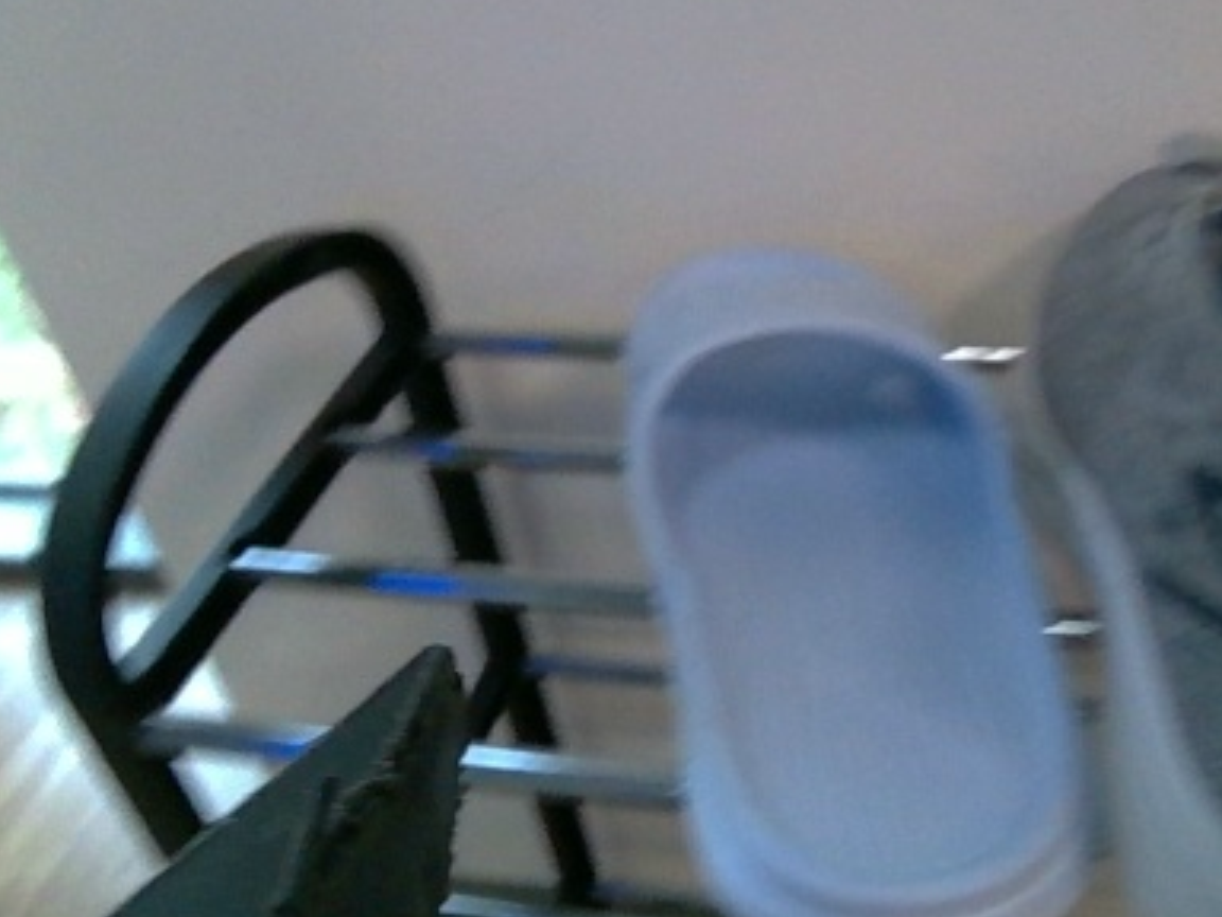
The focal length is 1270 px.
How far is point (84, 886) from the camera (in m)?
1.009
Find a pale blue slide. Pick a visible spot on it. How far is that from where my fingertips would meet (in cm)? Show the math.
Where the fingertips would meet: pixel (889, 691), depth ≈ 10.0 cm
Pale blue slide: pixel (886, 813), depth ≈ 24.7 cm
Forward = object depth - fingertip depth = 24.7 - 10.0 = 14.7 cm
Right of the fingertips ≈ 1.1 cm
Down from the fingertips ≈ 5.7 cm
Distance = sqrt(forward^2 + right^2 + down^2) = sqrt(14.7^2 + 1.1^2 + 5.7^2) = 15.8 cm
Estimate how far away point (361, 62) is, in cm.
43.9
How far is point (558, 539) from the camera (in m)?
0.549
